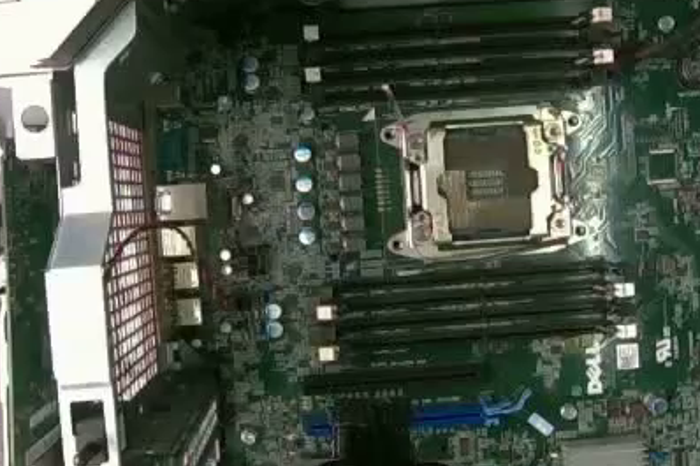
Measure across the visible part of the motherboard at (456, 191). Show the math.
Physical span ≈ 23.4 cm
Edges: (449, 7), (467, 464)
Span in the image = √((467 - 449)² + (464 - 7)²) = 457 px
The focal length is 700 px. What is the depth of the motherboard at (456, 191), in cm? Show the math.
Depth = focal length · physical span / span in the image = 700 · 23.4 / 457 = 35.8 cm
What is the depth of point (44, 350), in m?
0.32
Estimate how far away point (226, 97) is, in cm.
35.1
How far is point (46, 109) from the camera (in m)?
0.22
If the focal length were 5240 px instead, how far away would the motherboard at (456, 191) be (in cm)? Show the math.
Depth = focal length · physical span / span in the image = 5240 · 23.4 / 457 = 268.3 cm
